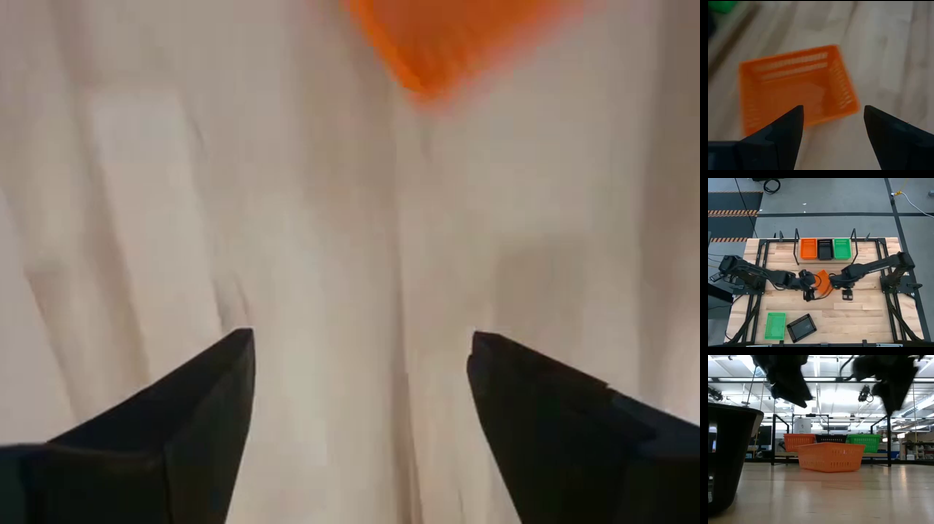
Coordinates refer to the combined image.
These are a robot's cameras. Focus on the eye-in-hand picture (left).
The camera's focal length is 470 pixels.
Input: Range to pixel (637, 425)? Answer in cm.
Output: approximately 6.6 centimetres
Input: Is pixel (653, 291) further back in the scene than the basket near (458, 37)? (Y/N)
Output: Y
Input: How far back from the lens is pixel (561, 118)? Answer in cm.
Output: approximately 21.7 centimetres
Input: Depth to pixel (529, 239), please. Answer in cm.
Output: approximately 23.6 centimetres
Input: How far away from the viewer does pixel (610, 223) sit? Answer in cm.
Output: approximately 23.5 centimetres
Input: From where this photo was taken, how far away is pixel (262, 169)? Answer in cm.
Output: approximately 21.8 centimetres
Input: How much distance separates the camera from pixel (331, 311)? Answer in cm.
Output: approximately 24.4 centimetres
